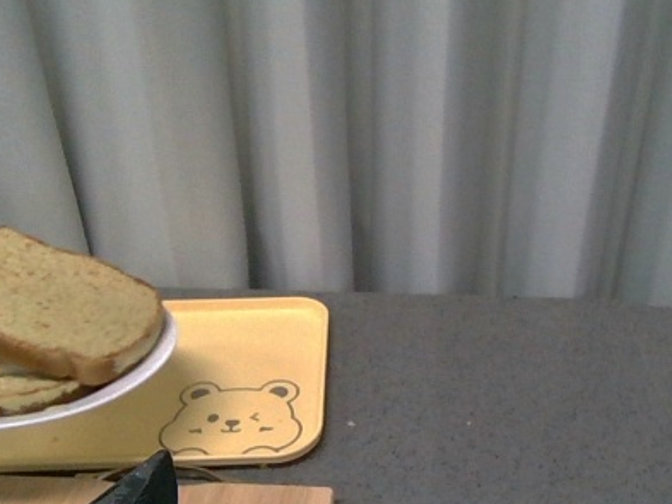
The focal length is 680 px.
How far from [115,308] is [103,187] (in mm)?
257

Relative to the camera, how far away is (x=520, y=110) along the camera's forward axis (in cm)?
65.5

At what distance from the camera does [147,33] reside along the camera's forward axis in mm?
611

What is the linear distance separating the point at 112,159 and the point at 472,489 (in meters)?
0.46

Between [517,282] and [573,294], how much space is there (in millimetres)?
61

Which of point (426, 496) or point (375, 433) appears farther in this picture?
point (375, 433)

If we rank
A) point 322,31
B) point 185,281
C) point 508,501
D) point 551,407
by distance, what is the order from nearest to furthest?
point 508,501, point 551,407, point 322,31, point 185,281

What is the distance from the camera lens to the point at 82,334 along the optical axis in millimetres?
452

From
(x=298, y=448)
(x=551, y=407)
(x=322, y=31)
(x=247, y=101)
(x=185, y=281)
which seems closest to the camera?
(x=298, y=448)

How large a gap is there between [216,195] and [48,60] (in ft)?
0.63

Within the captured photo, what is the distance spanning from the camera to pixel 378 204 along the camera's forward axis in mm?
716

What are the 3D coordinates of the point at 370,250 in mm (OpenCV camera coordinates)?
(38, -1, 744)

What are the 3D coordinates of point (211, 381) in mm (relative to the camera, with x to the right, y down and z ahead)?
(-105, 111, 579)

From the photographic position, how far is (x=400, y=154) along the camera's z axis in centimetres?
67.8

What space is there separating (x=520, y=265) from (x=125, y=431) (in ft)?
1.39

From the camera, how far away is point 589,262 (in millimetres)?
687

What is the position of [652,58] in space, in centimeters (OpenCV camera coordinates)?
(28.8, -17.6, 61.8)

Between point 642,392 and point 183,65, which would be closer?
point 642,392

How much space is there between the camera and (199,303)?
0.70m

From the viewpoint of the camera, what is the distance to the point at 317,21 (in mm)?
614

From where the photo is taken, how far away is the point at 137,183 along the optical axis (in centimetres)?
68.5

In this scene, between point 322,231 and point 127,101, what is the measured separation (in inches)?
8.51

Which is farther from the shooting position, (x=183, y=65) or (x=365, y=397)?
(x=183, y=65)
